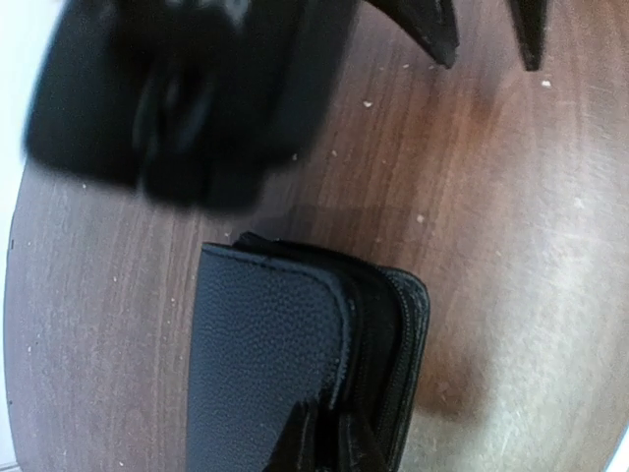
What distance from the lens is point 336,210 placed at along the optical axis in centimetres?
15.0

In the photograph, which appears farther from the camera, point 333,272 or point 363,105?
point 363,105

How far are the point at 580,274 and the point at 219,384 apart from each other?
0.164 metres

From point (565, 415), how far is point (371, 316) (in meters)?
0.099

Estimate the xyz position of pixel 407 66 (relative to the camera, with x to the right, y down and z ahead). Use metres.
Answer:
(0.041, -0.088, 0.143)

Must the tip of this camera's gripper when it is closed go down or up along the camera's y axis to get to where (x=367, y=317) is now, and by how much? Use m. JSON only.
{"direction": "up", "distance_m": 0.031}

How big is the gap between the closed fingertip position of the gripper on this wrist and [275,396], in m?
0.031

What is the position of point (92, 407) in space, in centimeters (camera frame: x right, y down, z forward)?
(-20.5, 14.4, 22.2)

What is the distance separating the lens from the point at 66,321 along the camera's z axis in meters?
0.248

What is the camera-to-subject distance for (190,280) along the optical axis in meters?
0.181

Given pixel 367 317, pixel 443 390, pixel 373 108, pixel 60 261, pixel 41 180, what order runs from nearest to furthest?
1. pixel 367 317
2. pixel 443 390
3. pixel 373 108
4. pixel 60 261
5. pixel 41 180

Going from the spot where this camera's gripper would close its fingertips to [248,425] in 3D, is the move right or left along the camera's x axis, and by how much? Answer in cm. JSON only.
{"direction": "left", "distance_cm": 3.3}

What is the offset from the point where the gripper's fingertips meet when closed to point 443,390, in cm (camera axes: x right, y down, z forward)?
(4.9, 0.7, 2.9)

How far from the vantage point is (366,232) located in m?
0.143

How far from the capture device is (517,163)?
0.391 feet

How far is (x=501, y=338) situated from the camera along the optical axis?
11.6 centimetres

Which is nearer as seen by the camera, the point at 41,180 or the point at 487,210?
the point at 487,210

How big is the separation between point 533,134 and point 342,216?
0.308 feet

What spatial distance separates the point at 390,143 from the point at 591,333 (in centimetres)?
12.0

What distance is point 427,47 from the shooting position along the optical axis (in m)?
0.101

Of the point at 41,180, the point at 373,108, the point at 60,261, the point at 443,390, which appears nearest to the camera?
the point at 443,390

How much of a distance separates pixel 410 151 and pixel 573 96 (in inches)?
3.32

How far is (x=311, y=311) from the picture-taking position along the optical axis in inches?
4.23

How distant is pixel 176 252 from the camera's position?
18.8 centimetres

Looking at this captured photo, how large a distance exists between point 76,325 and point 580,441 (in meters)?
0.364

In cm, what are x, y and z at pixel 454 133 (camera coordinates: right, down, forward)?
(5.8, -4.9, 13.1)
